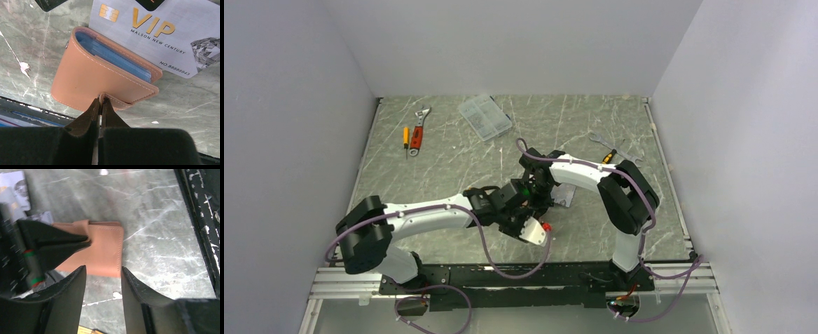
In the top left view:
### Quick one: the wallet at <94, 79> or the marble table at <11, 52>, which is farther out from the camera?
The marble table

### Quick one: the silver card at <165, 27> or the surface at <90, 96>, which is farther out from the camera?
The surface at <90, 96>

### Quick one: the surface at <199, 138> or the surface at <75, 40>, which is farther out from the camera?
The surface at <199, 138>

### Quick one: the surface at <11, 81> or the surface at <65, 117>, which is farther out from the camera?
The surface at <65, 117>

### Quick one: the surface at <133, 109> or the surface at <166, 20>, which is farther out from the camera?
The surface at <133, 109>

